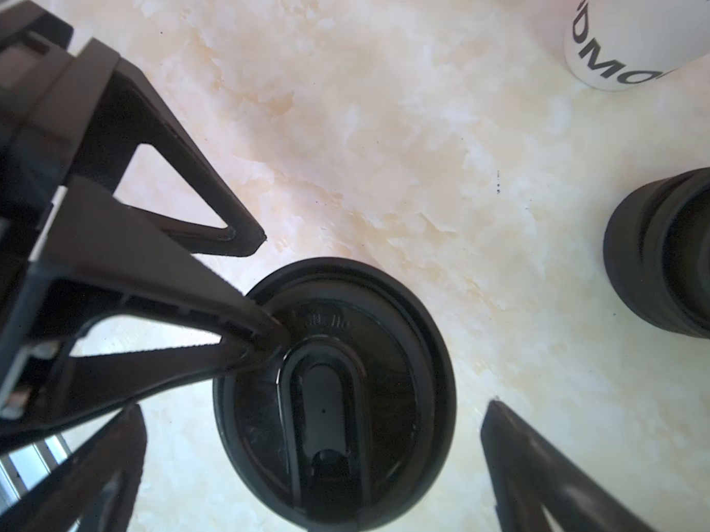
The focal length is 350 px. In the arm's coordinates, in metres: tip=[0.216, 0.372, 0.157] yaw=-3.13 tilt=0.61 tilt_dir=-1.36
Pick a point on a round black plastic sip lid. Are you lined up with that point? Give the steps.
Round black plastic sip lid: pixel (336, 424)
Going straight down, the gripper lands at: (316, 397)
Offset right in the image ≈ 0.006 m
Offset up in the image ≈ -0.007 m
Image right, in the arm's axes = (cos(yaw), sin(yaw)) = (cos(-3.13), sin(-3.13)) = (-1.000, -0.012)
Image up, in the arm's axes = (-sin(yaw), cos(yaw)) = (0.012, -1.000)
Move = offset right × image right + offset up × image up = 0.006 × (-1.000, -0.012) + (-0.007) × (0.012, -1.000) = (-0.006, 0.007) m
New position = tip + move = (0.216, 0.372) + (-0.006, 0.007) = (0.210, 0.379) m
Distance to move = √((-0.006)² + 0.007²) = 0.009 m
Lined up (within 0.02 m)? 0.009 < 0.02, so yes
